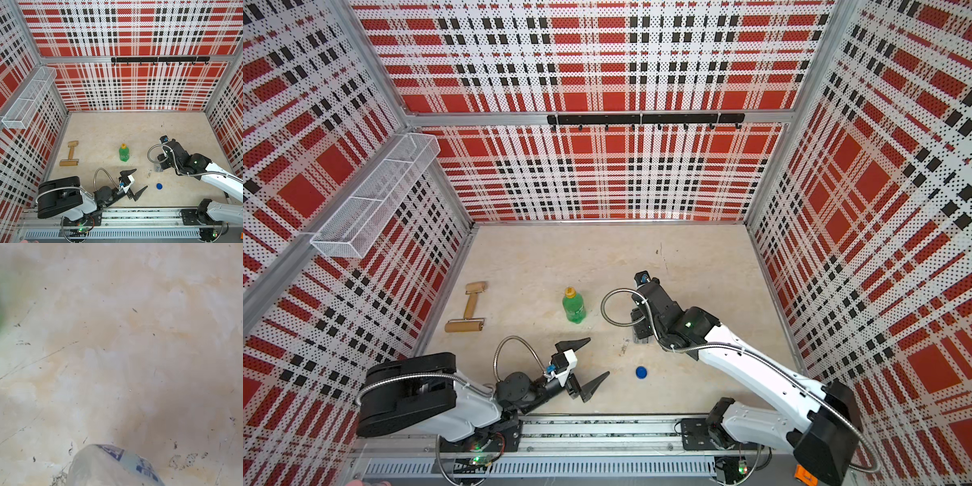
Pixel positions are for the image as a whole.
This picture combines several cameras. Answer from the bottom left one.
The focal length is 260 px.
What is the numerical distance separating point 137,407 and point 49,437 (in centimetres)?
9.6

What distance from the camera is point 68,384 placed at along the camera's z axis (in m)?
0.280

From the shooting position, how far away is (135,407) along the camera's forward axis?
0.275 m

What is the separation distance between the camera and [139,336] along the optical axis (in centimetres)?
29.7

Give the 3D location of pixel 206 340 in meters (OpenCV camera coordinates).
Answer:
(0.093, -0.024, 0.297)

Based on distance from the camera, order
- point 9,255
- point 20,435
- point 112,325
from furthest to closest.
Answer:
1. point 9,255
2. point 112,325
3. point 20,435

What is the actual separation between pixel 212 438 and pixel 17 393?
209 millimetres

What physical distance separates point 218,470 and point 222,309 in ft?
0.539

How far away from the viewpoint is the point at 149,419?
0.272 meters

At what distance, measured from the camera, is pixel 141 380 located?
28.3cm

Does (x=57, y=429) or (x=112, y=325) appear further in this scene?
(x=112, y=325)

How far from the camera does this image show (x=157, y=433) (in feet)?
0.881

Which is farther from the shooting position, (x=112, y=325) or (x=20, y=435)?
(x=112, y=325)

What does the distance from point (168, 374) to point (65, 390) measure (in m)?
0.112

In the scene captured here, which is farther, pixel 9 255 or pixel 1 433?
pixel 9 255

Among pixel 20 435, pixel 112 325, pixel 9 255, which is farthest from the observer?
pixel 9 255

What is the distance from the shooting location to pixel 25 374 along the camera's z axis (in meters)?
0.281

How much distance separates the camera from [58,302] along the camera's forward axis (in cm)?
30.6

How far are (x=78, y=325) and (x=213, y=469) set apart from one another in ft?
0.658

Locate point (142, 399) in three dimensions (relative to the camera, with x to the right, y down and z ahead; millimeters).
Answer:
(22, 36, 278)

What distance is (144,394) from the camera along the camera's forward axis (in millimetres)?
279

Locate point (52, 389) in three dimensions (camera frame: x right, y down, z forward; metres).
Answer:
(-0.076, 0.026, 0.277)

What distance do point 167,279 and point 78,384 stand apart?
15.6 centimetres
